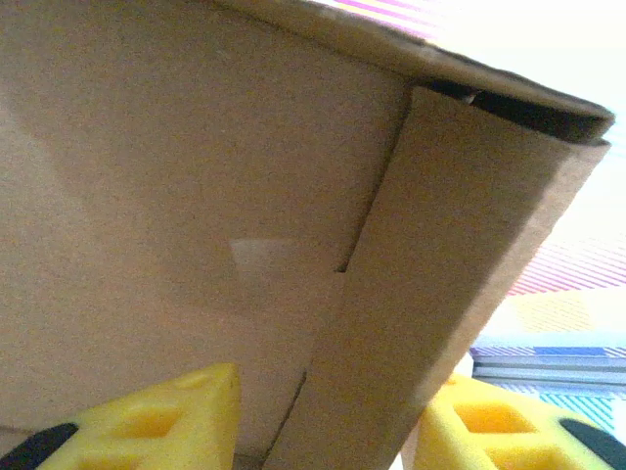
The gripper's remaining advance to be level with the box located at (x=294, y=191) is 0.026 m.
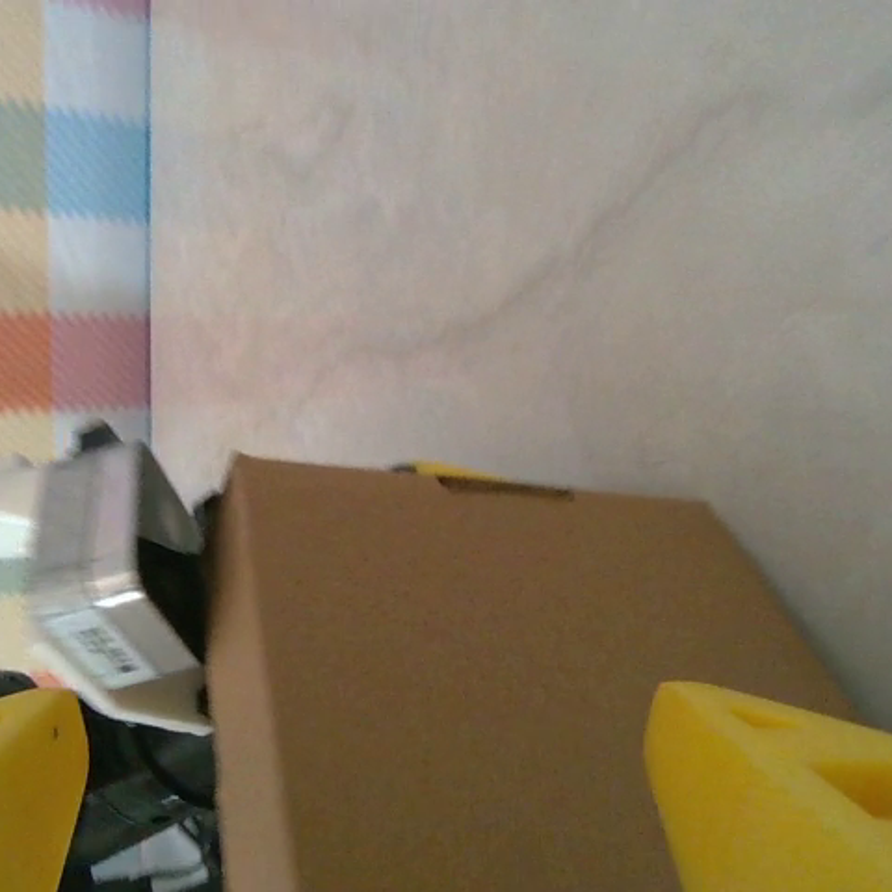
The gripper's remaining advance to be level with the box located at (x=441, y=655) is 0.037 m.
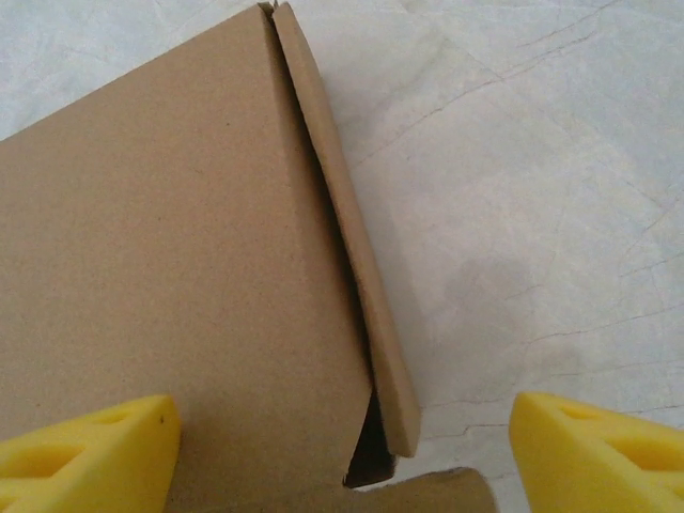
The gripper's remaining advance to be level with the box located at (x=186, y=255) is 0.033 m.
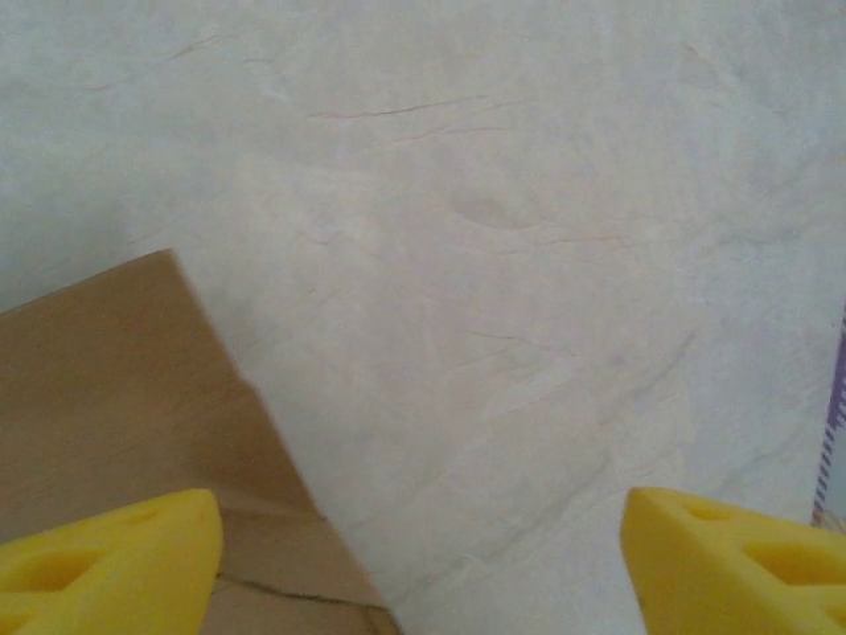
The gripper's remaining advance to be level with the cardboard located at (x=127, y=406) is 0.042 m.
